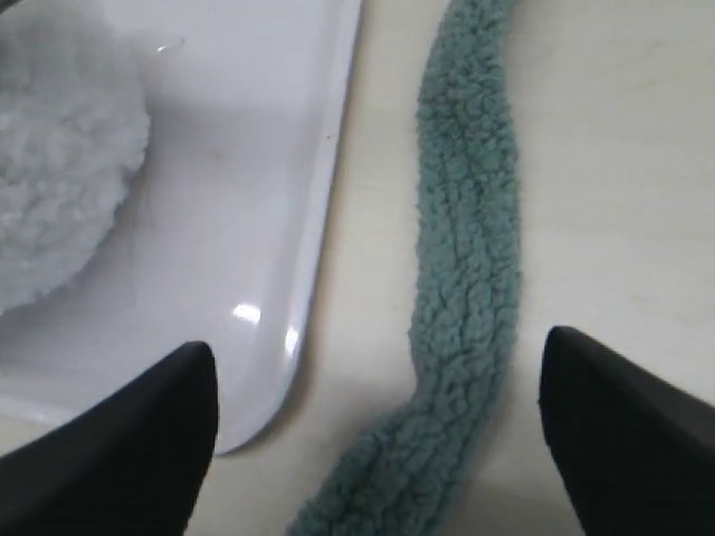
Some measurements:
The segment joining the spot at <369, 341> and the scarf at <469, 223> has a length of five centimetres.
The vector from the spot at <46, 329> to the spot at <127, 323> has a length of four centimetres.
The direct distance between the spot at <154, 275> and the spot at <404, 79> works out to twelve centimetres.
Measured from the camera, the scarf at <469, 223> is seventeen centimetres away.
